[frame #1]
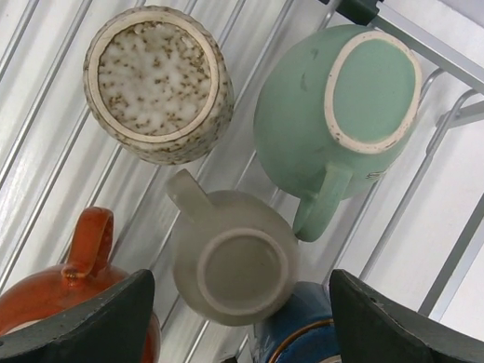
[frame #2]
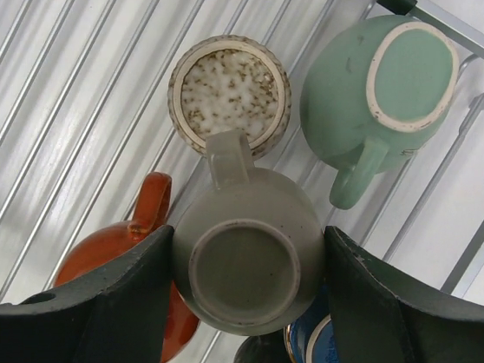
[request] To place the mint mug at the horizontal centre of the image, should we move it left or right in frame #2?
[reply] Left.
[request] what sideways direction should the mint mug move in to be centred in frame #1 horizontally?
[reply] Left.
